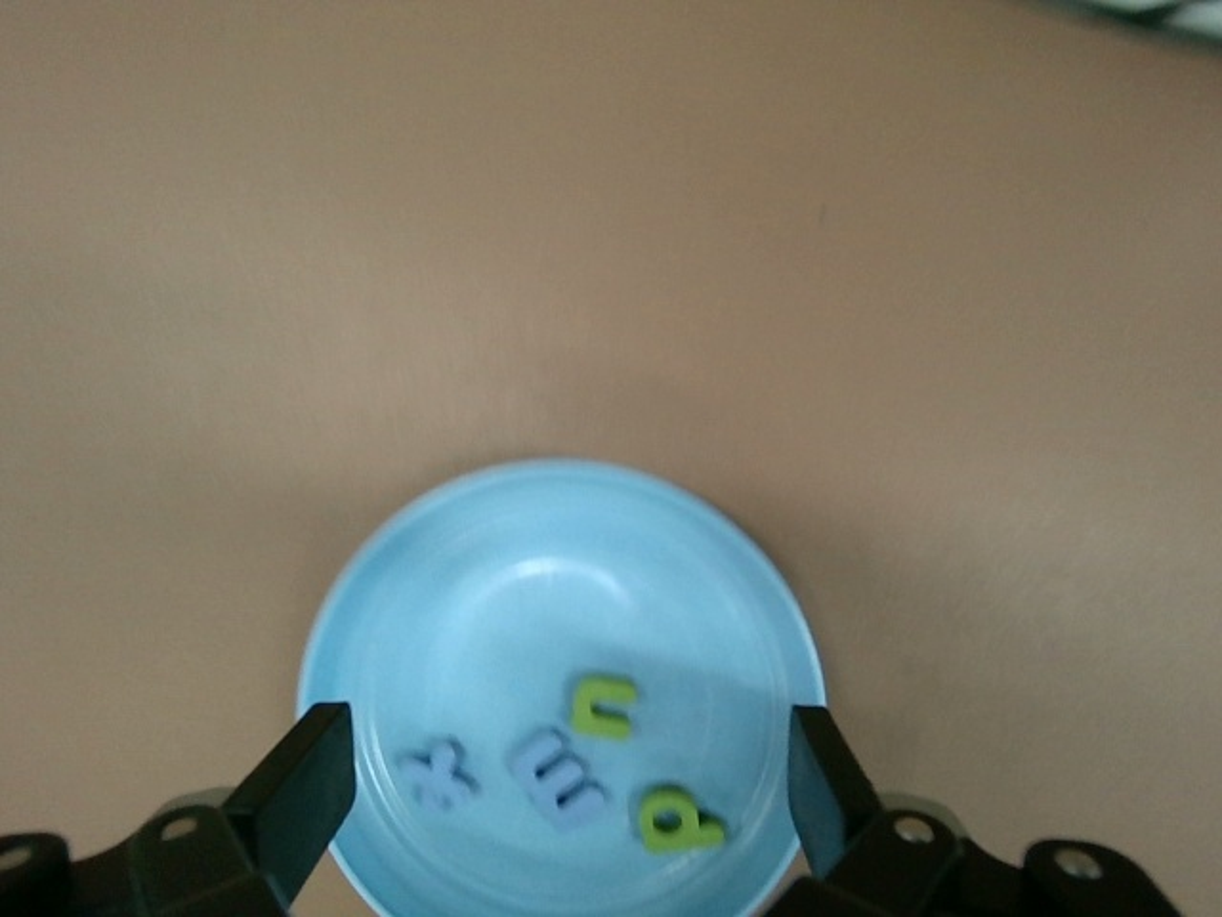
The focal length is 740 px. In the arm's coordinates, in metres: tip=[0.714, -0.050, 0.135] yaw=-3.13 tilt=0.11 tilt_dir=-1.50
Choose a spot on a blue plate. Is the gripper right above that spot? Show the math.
Blue plate: at (531, 593)
Spot straight below the gripper: (594, 630)
Gap right in the image ~ -0.025 m
Gap up in the image ~ 0.015 m
Image right, in the arm's axes = (cos(yaw), sin(yaw)) = (cos(-3.13), sin(-3.13)) = (-1.000, -0.012)
Image up, in the arm's axes = (-sin(yaw), cos(yaw)) = (0.012, -1.000)
Move = gap right * image right + gap up * image up = -0.025 * (-1.000, -0.012) + 0.015 * (0.012, -1.000) = (0.025, -0.015) m
New position = tip + move = (0.714, -0.050) + (0.025, -0.015) = (0.739, -0.065) m
Distance to move = sqrt(0.025**2 + (-0.015)**2) = 0.029 m
Lined up (within 0.02 m)? 0.029 >= 0.02, so no
